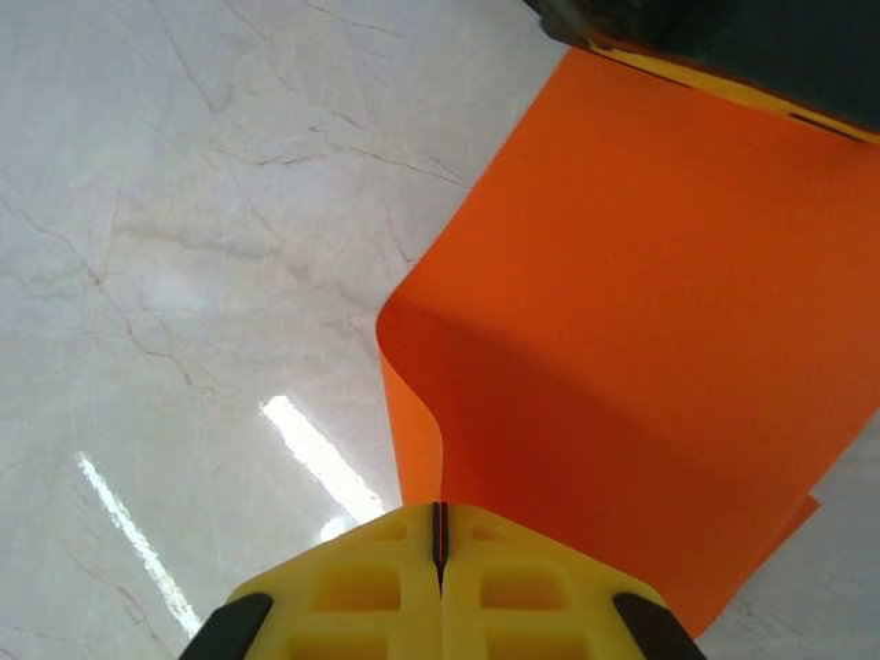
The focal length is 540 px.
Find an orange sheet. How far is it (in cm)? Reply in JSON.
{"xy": [630, 347], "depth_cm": 11.7}
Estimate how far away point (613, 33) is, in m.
0.066
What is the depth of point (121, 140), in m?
0.178
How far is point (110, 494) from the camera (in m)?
0.166
